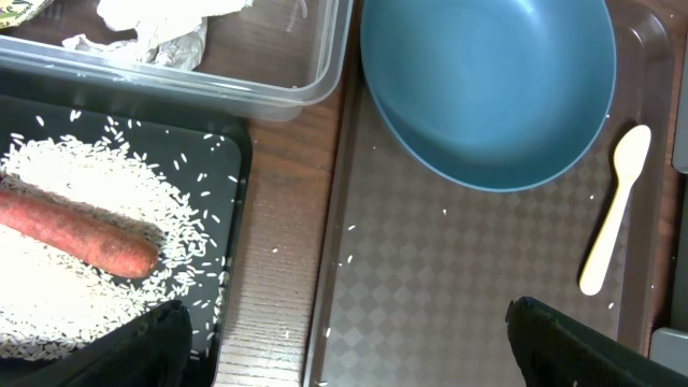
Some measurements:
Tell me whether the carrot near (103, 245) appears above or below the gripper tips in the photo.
Above.
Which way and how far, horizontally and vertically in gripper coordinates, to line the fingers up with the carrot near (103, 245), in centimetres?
Left by 14.8 cm, then down by 4.9 cm.
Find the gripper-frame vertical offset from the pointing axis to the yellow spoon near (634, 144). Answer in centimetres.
Down by 2.6 cm.
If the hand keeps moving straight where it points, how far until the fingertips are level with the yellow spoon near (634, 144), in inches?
9.2 in.
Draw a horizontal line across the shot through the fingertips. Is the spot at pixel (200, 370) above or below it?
Below.
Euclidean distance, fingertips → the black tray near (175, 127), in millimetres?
208 mm.
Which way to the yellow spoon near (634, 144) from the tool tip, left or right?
Right.
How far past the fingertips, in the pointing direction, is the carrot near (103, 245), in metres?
0.105 m.
